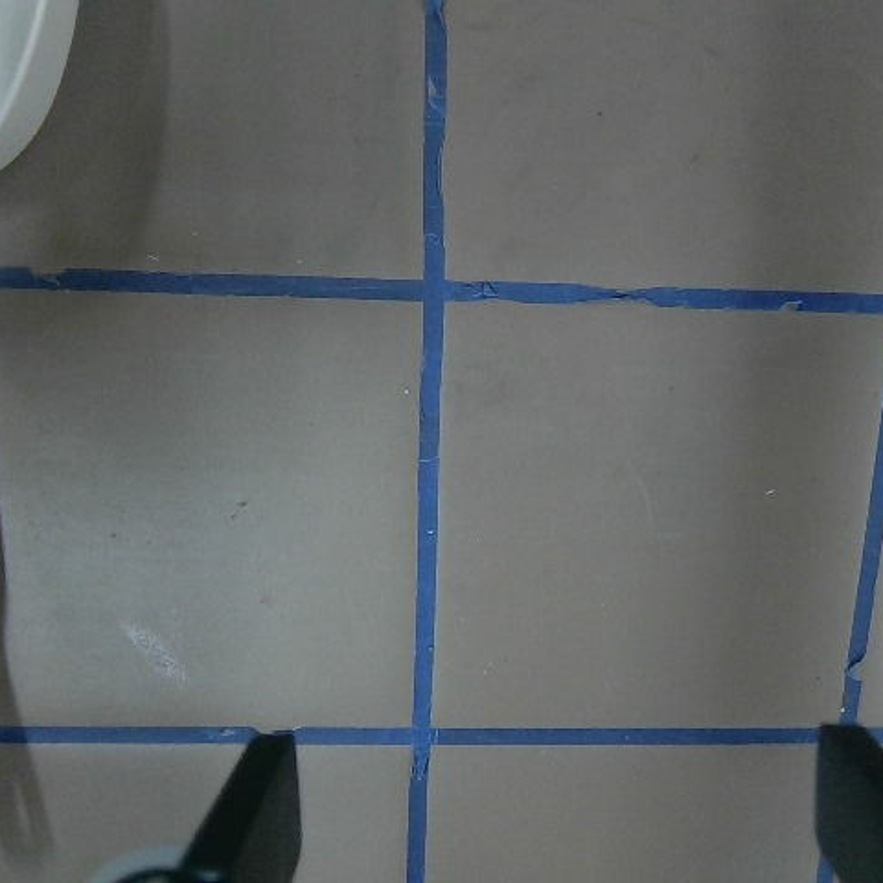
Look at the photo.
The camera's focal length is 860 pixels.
<question>Find the left/right offset of the blue tape grid at (429, 458) relative to the tips of the gripper. Report lengths in centimetres. No need to be exact. Say it as you would aloud.</question>
<answer>left four centimetres</answer>
<question>Say the depth of the blue tape grid at (429, 458). Report lengths in centimetres. No need to be exact. Say it as you would aloud.</question>
<answer>forty-three centimetres</answer>
